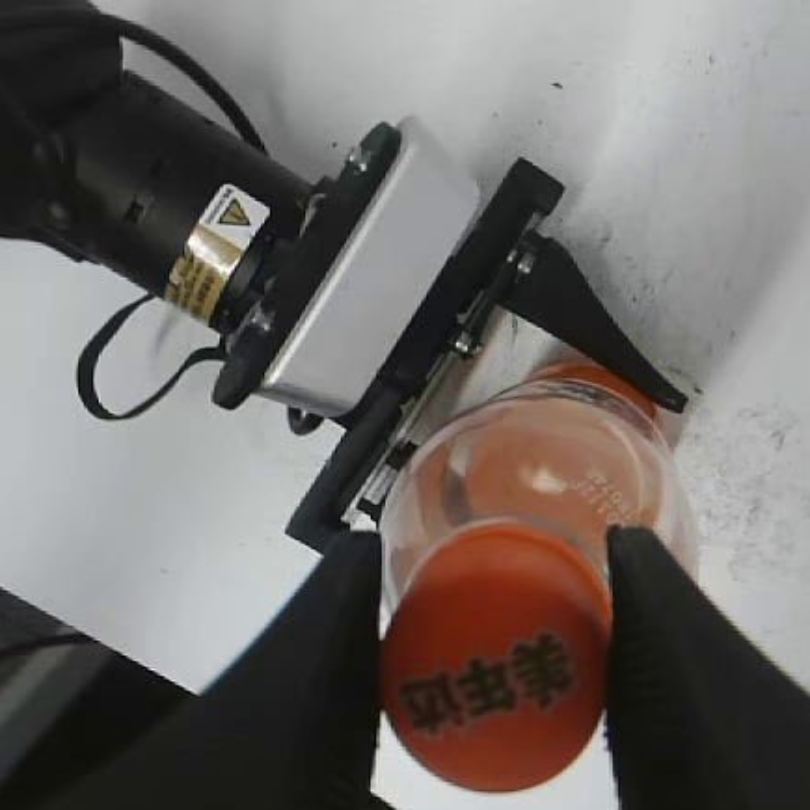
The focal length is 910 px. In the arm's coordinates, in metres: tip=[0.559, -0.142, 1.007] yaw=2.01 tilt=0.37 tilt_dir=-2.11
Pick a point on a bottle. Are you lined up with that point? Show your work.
Bottle: at (459, 675)
Spot straight below the gripper: (498, 604)
Gap right in the picture ≈ -0.001 m
Gap up in the picture ≈ -0.003 m
Picture right, in the arm's axes = (cos(yaw), sin(yaw)) = (cos(2.01), sin(2.01)) = (-0.425, 0.905)
Picture up, in the arm's axes = (-sin(yaw), cos(yaw)) = (-0.905, -0.425)
Move = gap right * picture right + gap up * picture up = -0.001 * (-0.425, 0.905) + (-0.003) * (-0.905, -0.425) = (0.003, 0.000) m
New position = tip + move = (0.559, -0.142) + (0.003, 0.000) = (0.562, -0.142) m
Length of the move = sqrt(0.003^2 + 0.000^2) = 0.003 m
Lined up (within 0.02 m)? 0.003 < 0.02, so yes
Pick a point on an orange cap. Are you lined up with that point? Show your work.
Orange cap: at (496, 641)
Spot straight below the gripper: (498, 604)
Gap right in the picture ≈ 0.003 m
Gap up in the picture ≈ 0.001 m
Picture right, in the arm's axes = (cos(yaw), sin(yaw)) = (cos(2.01), sin(2.01)) = (-0.425, 0.905)
Picture up, in the arm's axes = (-sin(yaw), cos(yaw)) = (-0.905, -0.425)
Move = gap right * picture right + gap up * picture up = 0.003 * (-0.425, 0.905) + 0.001 * (-0.905, -0.425) = (-0.002, 0.002) m
New position = tip + move = (0.559, -0.142) + (-0.002, 0.002) = (0.557, -0.140) m
Length of the move = sqrt((-0.002)^2 + 0.002^2) = 0.003 m
Lined up (within 0.02 m)? 0.003 < 0.02, so yes
